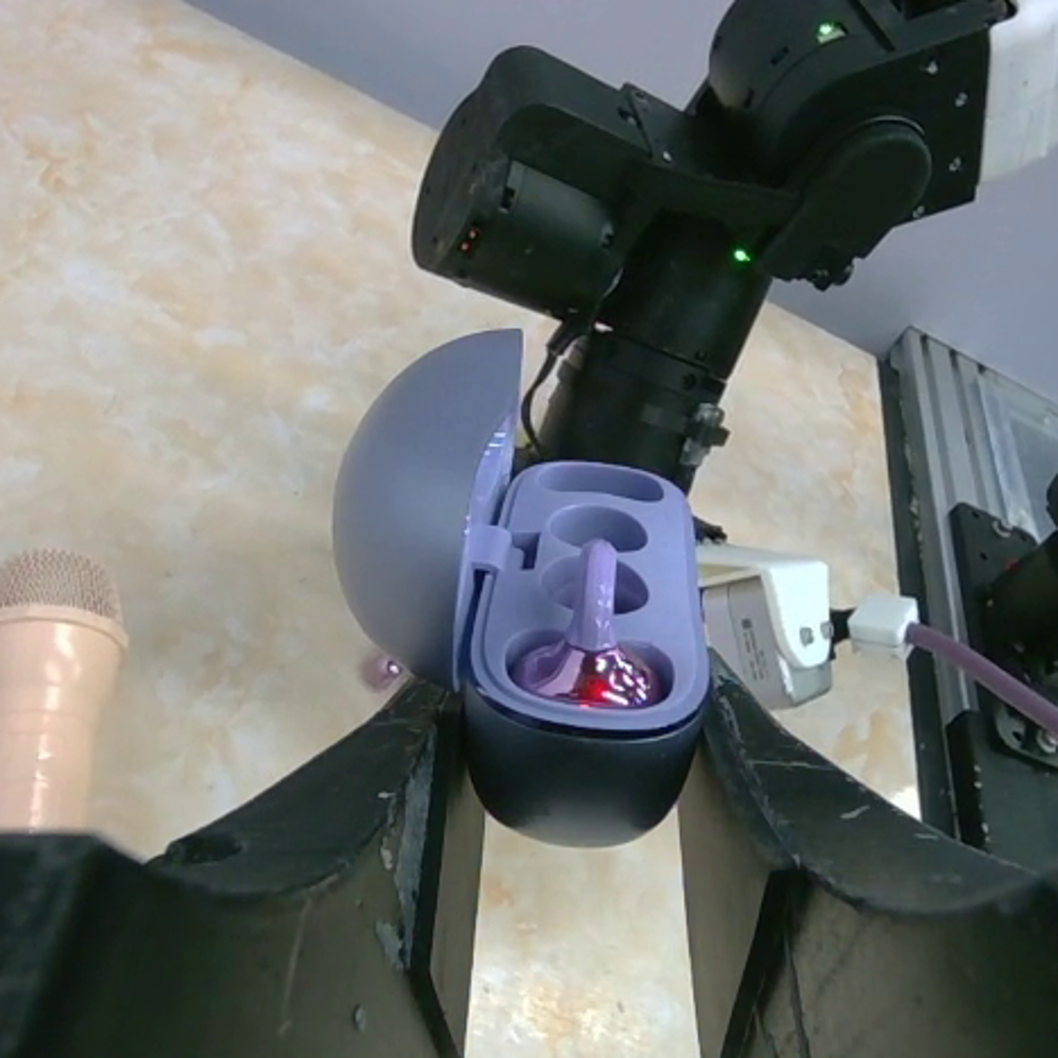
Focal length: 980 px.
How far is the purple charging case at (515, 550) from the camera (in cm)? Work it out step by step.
Actual span ≈ 6.3 cm
Edge pixels: (397, 380), (681, 789)
Span in the image = √((681 - 397)² + (789 - 380)²) = 498 px
Distance = focal length × actual span / span in the image = 980 × 6.3 / 498 = 12.4 cm
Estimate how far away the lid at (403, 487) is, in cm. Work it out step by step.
Actual span ≈ 2.0 cm
Edge pixels: (341, 471), (497, 511)
Span in the image = √((497 - 341)² + (511 - 471)²) = 161 px
Distance = focal length × actual span / span in the image = 980 × 2.0 / 161 = 12.2 cm
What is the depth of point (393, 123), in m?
0.684
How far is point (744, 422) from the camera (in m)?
0.641
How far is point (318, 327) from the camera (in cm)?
52.3
